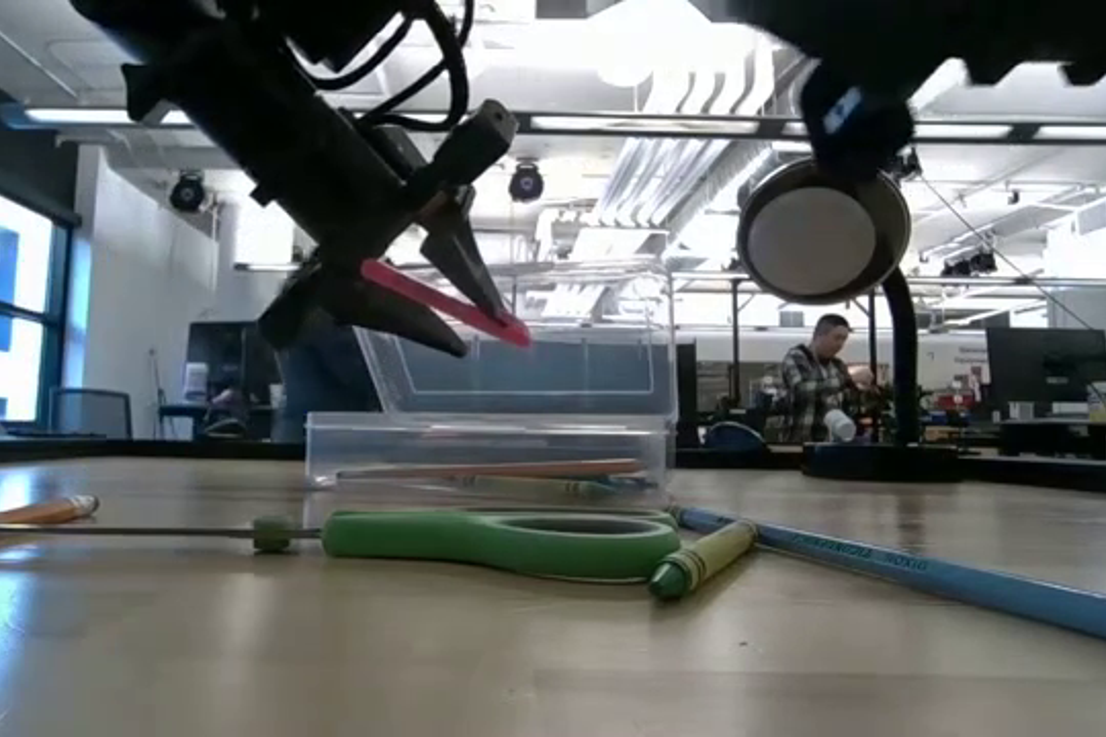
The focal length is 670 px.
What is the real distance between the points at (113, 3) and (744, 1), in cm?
28.4
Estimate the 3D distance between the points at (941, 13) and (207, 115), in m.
0.31
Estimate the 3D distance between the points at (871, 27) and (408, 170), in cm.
22.0
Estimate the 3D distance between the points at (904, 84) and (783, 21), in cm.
5.4
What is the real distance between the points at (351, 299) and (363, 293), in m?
0.008
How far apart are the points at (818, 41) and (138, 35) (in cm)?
30.5
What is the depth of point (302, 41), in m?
0.32
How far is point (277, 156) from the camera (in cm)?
32.2
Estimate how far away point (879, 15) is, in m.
0.25
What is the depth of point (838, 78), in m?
0.32
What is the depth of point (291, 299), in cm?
36.6
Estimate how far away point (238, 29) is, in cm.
31.0
